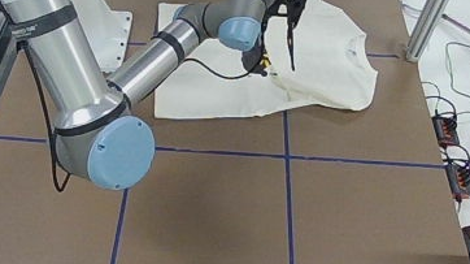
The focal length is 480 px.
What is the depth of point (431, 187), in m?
1.185
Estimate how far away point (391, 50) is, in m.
1.466
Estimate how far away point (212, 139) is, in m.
1.270
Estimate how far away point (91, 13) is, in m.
1.362
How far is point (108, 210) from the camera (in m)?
1.148
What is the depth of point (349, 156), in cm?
123.9
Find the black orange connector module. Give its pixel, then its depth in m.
(445, 129), 1.379 m
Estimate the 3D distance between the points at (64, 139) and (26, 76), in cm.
76.6
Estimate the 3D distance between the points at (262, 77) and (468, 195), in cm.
64.3
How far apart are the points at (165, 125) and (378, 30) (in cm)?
76.9
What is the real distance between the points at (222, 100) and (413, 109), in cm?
53.0
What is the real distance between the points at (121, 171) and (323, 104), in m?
0.773
